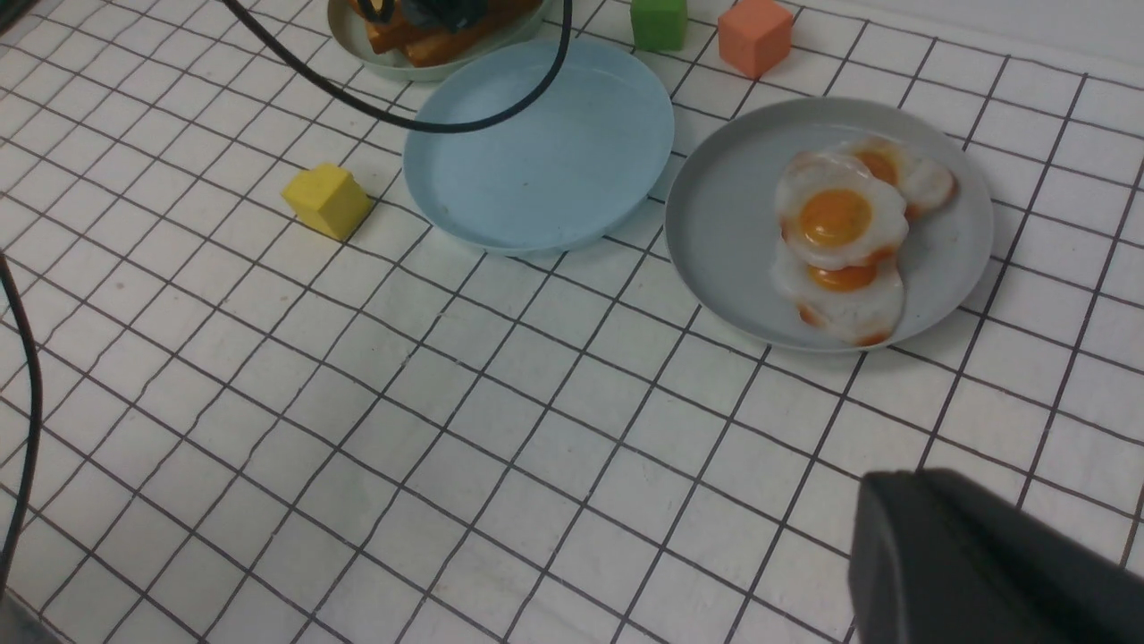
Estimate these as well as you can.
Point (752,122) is 0.015 m above the table.
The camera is 0.421 m above the table.
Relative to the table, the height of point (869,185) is 0.024 m.
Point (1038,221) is 0.000 m above the table.
